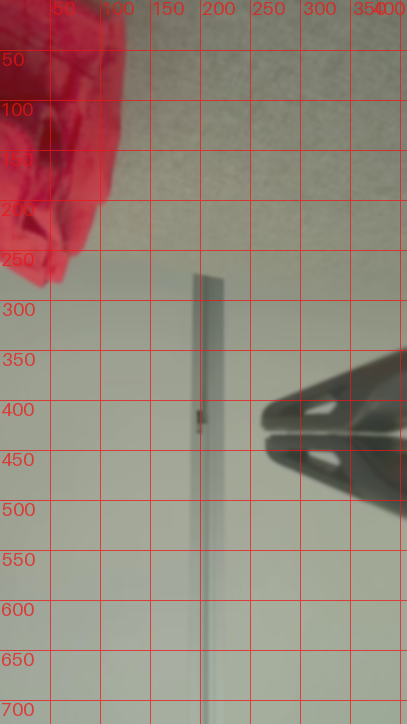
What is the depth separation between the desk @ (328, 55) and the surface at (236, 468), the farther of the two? Around 0.561 m.
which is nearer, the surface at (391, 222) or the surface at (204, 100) The surface at (204, 100).
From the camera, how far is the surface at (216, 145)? Around 0.236 m.
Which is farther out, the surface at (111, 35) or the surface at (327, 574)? The surface at (327, 574).
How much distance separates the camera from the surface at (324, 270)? Around 0.395 m.
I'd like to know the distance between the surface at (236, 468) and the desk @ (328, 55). Around 0.629 m.
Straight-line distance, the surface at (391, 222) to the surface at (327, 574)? Around 0.666 m.
